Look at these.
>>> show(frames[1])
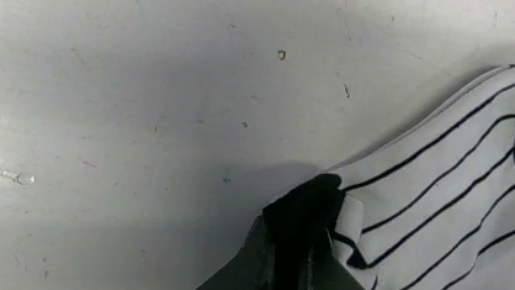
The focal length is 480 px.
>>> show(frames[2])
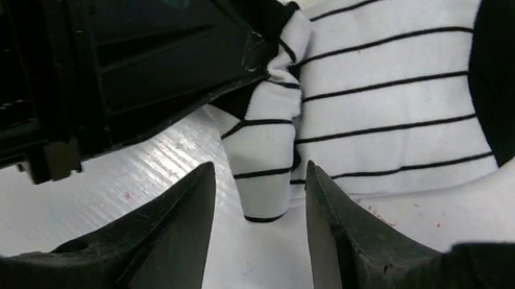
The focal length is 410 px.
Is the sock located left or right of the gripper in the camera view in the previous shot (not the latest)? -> Right.
